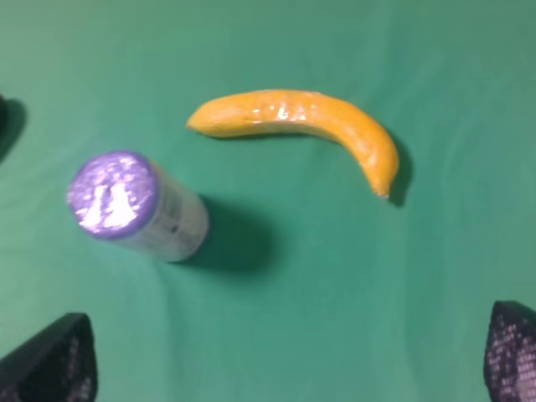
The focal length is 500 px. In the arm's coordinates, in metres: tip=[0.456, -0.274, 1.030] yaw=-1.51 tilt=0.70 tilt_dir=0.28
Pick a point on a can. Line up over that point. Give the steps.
Can: pixel (123, 200)
Spot straight below the gripper: (341, 348)
Error right in the image ≈ -0.130 m
Error up in the image ≈ 0.093 m
Image right, in the arm's axes = (cos(yaw), sin(yaw)) = (cos(-1.51), sin(-1.51)) = (0.061, -0.998)
Image up, in the arm's axes = (-sin(yaw), cos(yaw)) = (0.998, 0.061)
Move = error right * image right + error up * image up = -0.130 * (0.061, -0.998) + 0.093 * (0.998, 0.061) = (0.085, 0.135) m
Target = tip + move = (0.456, -0.274) + (0.085, 0.135) = (0.541, -0.139) m
Distance to move = sqrt(0.085^2 + 0.135^2) = 0.160 m
Lined up before the move (within 0.02 m)? 0.160 >= 0.02, so no
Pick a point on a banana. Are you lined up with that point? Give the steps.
Banana: pixel (270, 110)
Spot straight below the gripper: (341, 348)
Error right in the image ≈ -0.045 m
Error up in the image ≈ 0.186 m
Image right, in the arm's axes = (cos(yaw), sin(yaw)) = (cos(-1.51), sin(-1.51)) = (0.061, -0.998)
Image up, in the arm's axes = (-sin(yaw), cos(yaw)) = (0.998, 0.061)
Move = error right * image right + error up * image up = -0.045 * (0.061, -0.998) + 0.186 * (0.998, 0.061) = (0.183, 0.056) m
Target = tip + move = (0.456, -0.274) + (0.183, 0.056) = (0.639, -0.218) m
Distance to move = sqrt(0.183^2 + 0.056^2) = 0.191 m
Lined up (within 0.02 m)? 0.191 >= 0.02, so no
